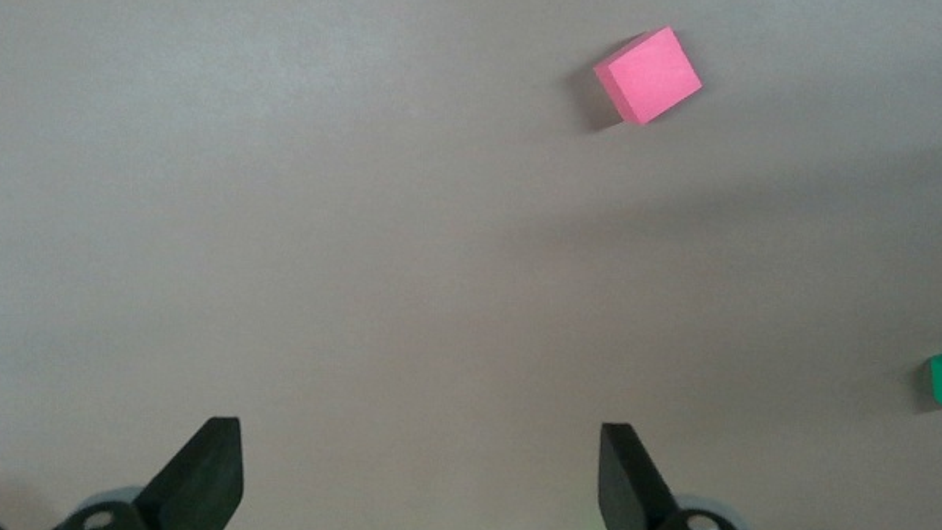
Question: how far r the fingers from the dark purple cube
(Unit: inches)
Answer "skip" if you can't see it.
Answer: skip

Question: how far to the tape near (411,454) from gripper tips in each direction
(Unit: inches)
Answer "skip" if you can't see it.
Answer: skip

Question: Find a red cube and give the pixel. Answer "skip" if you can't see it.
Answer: (648,74)

